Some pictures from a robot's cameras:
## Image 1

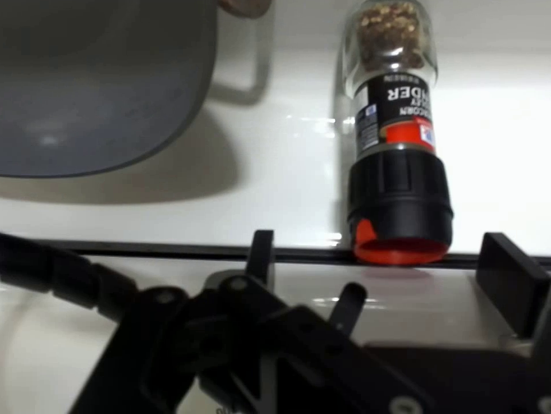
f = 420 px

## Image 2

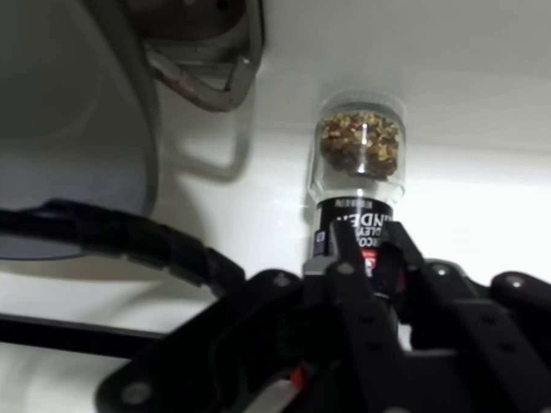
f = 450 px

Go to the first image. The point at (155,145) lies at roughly 15.4 cm from the camera.
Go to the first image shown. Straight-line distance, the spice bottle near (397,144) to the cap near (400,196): 2.3 cm.
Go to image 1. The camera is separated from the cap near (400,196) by 15.1 cm.
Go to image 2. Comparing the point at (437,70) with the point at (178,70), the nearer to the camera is the point at (178,70).
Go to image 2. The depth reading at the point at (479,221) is 23.1 cm.
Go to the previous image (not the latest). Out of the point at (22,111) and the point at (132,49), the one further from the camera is the point at (22,111).
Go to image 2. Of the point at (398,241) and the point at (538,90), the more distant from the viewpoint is the point at (538,90).
